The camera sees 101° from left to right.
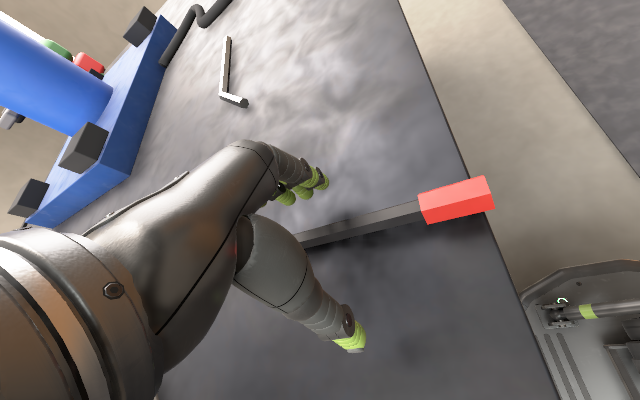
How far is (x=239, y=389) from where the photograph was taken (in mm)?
225

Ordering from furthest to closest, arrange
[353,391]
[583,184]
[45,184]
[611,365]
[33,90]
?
1. [583,184]
2. [45,184]
3. [33,90]
4. [611,365]
5. [353,391]

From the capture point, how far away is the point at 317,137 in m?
0.29

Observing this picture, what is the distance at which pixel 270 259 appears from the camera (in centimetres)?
9.8

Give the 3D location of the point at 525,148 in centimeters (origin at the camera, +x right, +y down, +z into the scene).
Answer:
(73.3, -18.4, 94.8)

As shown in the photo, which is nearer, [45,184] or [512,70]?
[45,184]

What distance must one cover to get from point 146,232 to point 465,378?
0.17 metres

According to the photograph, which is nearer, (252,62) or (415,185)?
(415,185)

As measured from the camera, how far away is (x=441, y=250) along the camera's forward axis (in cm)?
18.0

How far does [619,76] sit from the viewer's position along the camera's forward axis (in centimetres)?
86.7

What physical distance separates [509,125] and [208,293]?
1.24 metres

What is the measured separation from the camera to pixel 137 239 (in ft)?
0.23

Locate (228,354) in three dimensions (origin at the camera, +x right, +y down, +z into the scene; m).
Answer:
(-0.085, 0.143, 0.246)

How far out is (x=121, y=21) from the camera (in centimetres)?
493.3

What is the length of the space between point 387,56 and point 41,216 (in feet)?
3.08

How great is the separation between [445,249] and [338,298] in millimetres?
87

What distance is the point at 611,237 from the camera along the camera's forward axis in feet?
2.44

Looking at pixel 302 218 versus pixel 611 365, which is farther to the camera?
pixel 611 365

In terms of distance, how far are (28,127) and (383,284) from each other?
7.04 metres

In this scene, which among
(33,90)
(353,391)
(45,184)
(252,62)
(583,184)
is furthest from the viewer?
(583,184)

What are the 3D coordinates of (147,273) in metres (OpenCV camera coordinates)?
(-0.043, 0.018, 0.066)

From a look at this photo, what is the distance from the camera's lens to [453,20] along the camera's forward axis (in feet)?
4.43

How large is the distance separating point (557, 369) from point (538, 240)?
41.6 cm
